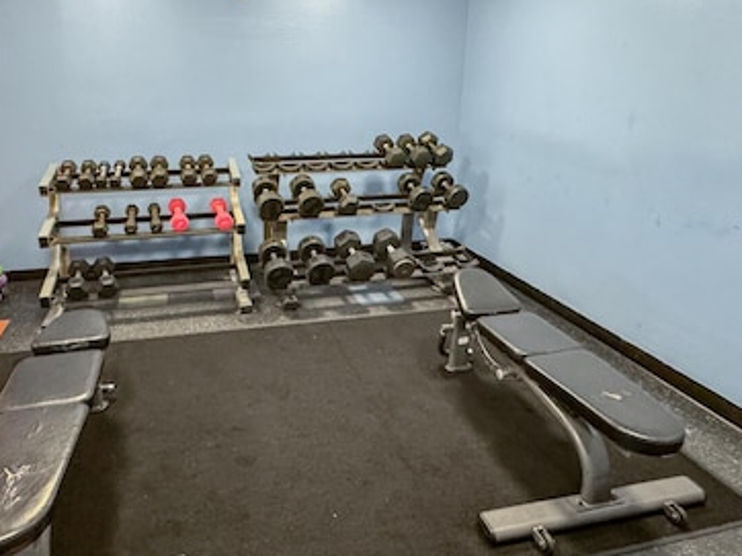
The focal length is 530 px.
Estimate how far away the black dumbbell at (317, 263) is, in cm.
322.7
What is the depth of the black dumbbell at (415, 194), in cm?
350.2
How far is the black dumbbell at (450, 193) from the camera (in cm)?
354.3
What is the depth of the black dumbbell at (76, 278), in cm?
329.1
